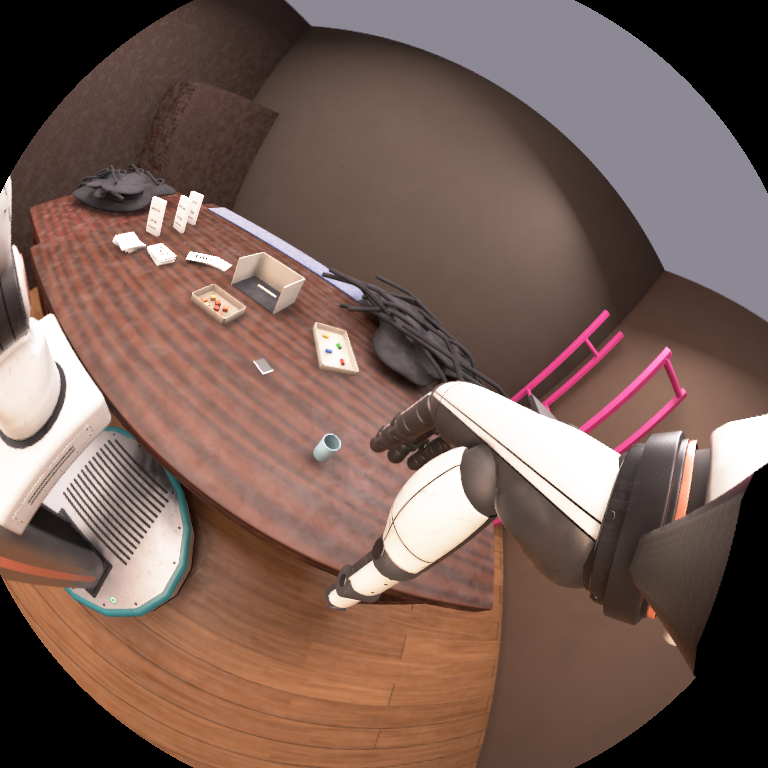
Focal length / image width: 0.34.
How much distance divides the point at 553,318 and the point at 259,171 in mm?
2878

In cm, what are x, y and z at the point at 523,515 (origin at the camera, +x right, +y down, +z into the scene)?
(4.6, 4.3, 6.9)

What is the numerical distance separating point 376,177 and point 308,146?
683 millimetres

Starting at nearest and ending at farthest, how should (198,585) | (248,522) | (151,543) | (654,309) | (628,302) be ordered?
1. (248,522)
2. (151,543)
3. (198,585)
4. (654,309)
5. (628,302)

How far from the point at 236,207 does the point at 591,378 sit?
3581mm

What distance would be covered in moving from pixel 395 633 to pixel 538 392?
227.3 cm

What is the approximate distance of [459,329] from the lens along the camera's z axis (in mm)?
2063

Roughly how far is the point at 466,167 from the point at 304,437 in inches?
79.40

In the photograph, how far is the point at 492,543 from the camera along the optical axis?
0.57 metres

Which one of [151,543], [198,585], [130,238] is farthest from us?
[198,585]

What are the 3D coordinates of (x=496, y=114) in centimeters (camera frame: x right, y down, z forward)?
(82.2, -197.0, 100.7)

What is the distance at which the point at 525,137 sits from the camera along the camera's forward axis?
41.74 inches

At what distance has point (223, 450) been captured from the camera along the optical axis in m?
0.38

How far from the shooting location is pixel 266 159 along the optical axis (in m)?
1.49

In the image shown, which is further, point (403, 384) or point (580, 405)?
point (580, 405)

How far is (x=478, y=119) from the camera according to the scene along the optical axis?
1074 millimetres

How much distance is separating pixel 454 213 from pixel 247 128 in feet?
6.06

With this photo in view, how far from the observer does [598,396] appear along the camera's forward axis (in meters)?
1.55

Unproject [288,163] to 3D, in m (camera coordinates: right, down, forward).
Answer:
(-0.804, -1.857, 1.511)

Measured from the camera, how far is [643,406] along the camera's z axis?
1.11 m

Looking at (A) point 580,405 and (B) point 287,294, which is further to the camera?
(A) point 580,405

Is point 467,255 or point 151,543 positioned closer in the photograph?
point 151,543

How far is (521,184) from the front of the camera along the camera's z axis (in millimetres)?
1299
